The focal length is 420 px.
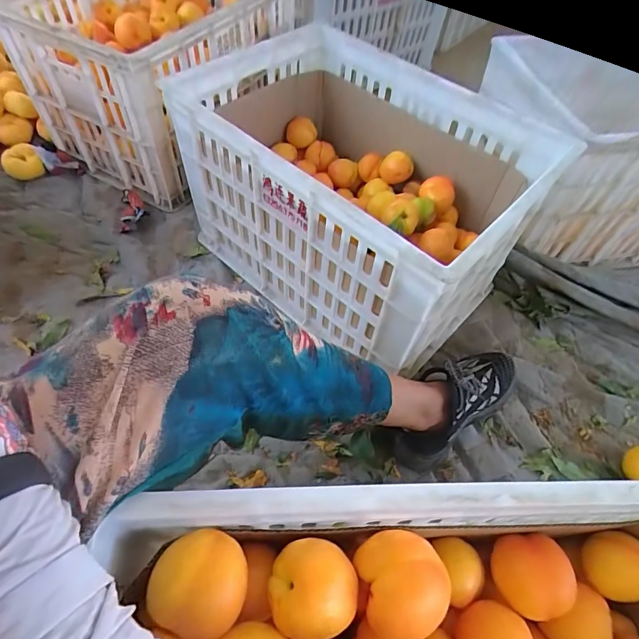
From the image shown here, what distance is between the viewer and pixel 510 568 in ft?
1.225

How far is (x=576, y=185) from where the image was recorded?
2.152 feet

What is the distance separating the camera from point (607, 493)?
0.317 meters

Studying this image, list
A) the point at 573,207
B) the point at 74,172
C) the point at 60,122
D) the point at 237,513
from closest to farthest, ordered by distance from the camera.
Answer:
the point at 237,513 < the point at 573,207 < the point at 60,122 < the point at 74,172

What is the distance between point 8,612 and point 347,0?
1140 mm

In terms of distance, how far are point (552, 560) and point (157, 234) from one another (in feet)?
2.687

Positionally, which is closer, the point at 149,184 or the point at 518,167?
the point at 518,167

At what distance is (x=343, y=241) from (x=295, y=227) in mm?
89

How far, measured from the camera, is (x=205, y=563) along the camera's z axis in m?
0.296

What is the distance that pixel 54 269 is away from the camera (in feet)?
2.563

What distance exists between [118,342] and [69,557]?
12.4cm

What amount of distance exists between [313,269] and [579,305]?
504 mm

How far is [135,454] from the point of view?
0.273 m

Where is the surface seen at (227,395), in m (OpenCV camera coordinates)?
(-0.069, 0.057, 0.312)

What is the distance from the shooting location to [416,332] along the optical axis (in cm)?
51.7

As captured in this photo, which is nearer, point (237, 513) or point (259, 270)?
point (237, 513)

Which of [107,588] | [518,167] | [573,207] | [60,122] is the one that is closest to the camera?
[107,588]

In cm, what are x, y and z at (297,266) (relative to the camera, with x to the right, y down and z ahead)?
(-3.4, -8.0, 62.5)

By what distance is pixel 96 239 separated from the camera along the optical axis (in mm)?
820

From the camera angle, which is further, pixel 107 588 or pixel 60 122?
pixel 60 122

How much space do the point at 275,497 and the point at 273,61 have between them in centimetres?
70.3

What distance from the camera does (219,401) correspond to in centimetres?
30.8

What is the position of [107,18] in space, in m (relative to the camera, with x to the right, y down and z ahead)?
(-0.440, -0.625, 0.863)
